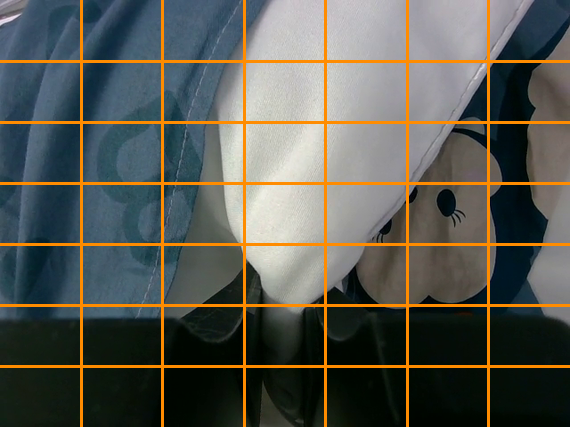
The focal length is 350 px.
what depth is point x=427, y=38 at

The depth is 102 mm.

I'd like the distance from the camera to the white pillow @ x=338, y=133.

Around 98 mm.

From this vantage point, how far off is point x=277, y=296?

It's about 97 mm away.

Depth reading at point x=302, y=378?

Close to 100 mm.

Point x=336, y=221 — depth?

Maybe 97 mm.

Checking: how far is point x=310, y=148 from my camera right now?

It's roughly 99 mm from the lens.

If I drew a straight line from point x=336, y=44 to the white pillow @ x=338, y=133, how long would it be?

They're about 27 mm apart.

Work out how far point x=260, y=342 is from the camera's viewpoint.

Around 104 mm.

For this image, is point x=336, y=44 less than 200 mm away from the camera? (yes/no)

yes

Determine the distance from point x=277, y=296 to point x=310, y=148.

They're about 42 mm apart.

